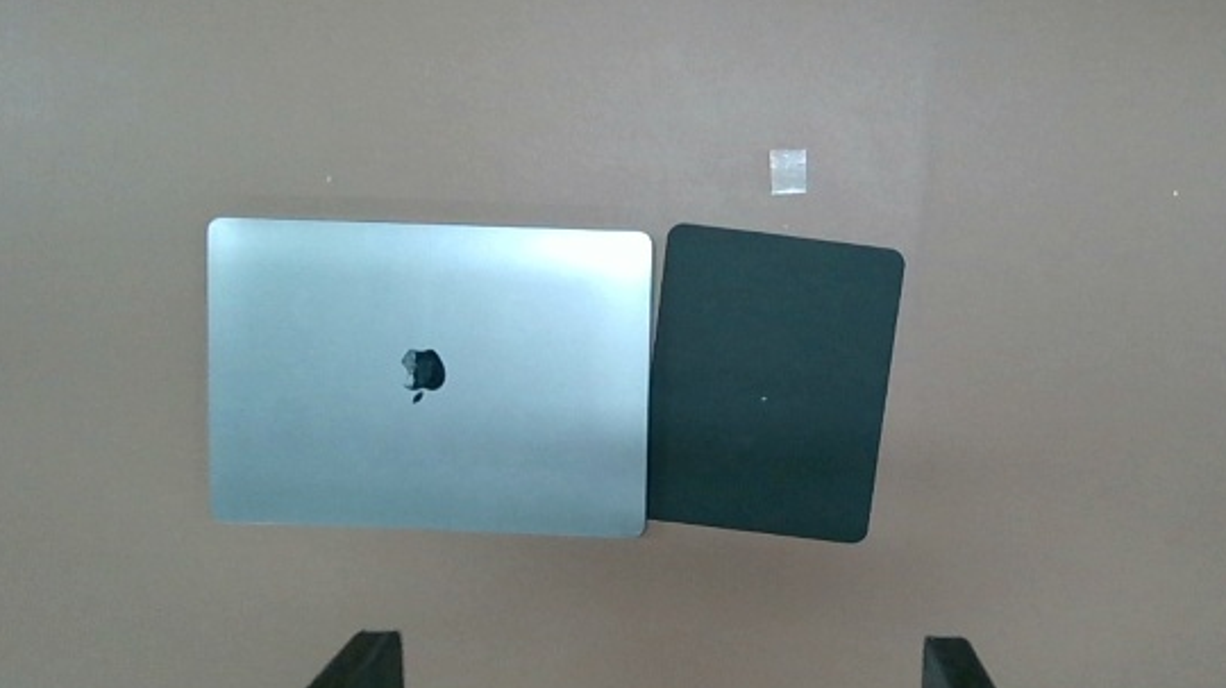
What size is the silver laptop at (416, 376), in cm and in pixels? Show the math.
True span ≈ 30.2 cm
Endpoints: (210, 370), (648, 384)
Span in the image = √((648 - 210)² + (384 - 370)²) = 438 px
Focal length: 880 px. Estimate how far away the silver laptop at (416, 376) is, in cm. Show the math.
Distance = focal length × true span / span in the image = 880 × 30.2 / 438 = 60.7 cm
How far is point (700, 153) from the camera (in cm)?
59.9
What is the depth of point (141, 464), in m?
0.616
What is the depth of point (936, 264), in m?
0.605
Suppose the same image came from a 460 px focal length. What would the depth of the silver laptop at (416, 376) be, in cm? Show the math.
Distance = focal length × true span / span in the image = 460 × 30.2 / 438 = 31.7 cm
